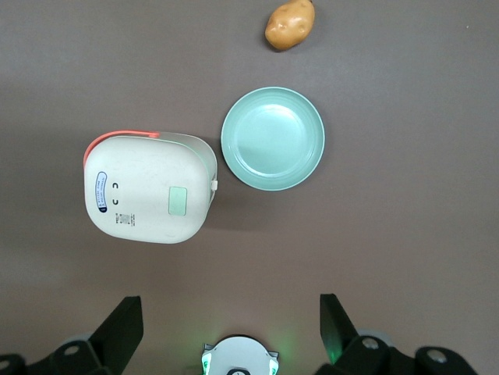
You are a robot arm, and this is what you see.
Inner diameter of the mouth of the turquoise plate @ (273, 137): 0.185 m
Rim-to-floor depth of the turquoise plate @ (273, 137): 0.016 m
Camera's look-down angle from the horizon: 75°
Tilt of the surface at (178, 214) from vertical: 82°
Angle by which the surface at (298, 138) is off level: 4°
